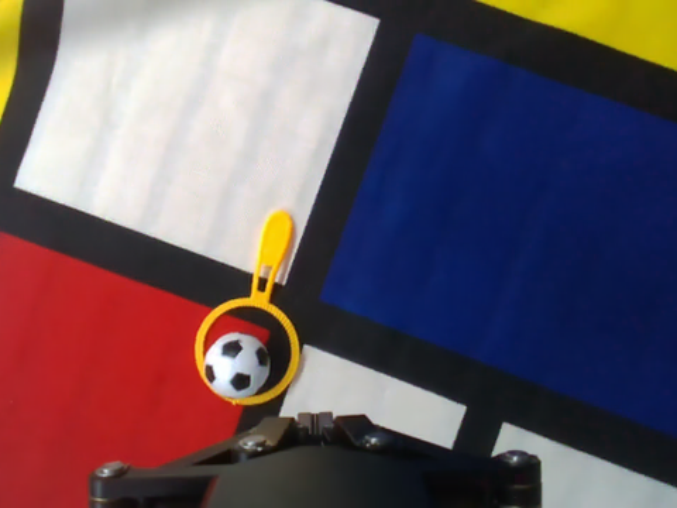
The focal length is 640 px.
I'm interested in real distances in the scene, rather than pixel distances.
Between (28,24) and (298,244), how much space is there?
0.198 m

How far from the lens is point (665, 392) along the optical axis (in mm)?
353

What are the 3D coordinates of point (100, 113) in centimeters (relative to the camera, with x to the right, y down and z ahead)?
(-13.6, -8.1, 36.4)

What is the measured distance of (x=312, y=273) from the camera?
361 mm

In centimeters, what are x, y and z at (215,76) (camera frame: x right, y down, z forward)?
(-7.0, -10.0, 36.0)

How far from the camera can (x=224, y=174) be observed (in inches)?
14.24

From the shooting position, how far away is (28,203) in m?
0.367

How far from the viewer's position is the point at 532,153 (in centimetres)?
35.3

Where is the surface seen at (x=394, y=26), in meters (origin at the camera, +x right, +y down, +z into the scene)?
(0.031, -0.127, 0.354)

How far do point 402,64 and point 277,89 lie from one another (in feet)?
0.235

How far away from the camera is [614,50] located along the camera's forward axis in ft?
1.145

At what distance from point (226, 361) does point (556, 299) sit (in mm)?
183

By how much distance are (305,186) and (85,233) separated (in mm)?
130

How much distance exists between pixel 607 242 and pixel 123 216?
0.271 meters

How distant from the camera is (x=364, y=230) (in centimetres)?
35.9

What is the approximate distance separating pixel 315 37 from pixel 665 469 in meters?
0.306

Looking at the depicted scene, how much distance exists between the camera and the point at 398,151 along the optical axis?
0.356 meters

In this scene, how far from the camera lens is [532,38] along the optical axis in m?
0.351
